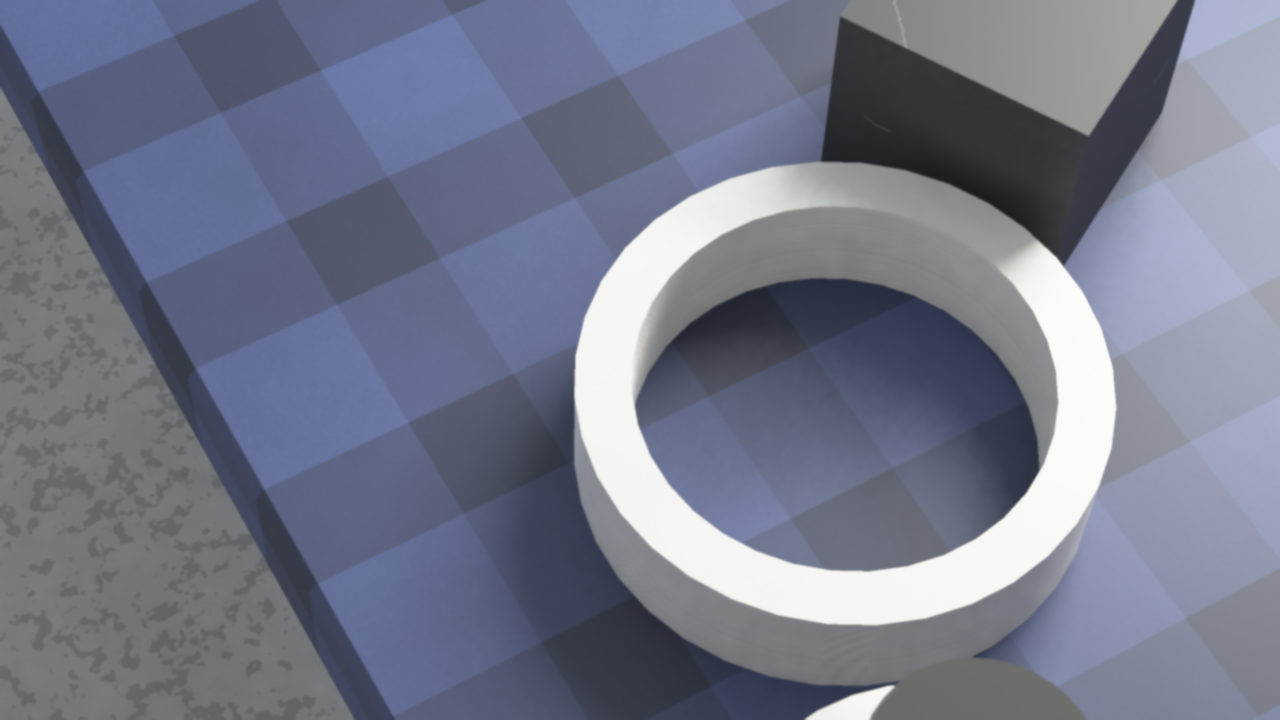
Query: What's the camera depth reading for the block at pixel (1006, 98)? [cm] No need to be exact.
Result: 51 cm.
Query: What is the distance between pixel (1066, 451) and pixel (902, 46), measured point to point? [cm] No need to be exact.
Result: 8 cm.
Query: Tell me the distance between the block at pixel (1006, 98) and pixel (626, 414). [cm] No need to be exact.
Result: 9 cm.
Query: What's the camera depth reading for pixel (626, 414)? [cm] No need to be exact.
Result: 50 cm.
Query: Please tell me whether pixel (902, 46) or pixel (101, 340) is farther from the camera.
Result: Pixel (101, 340).
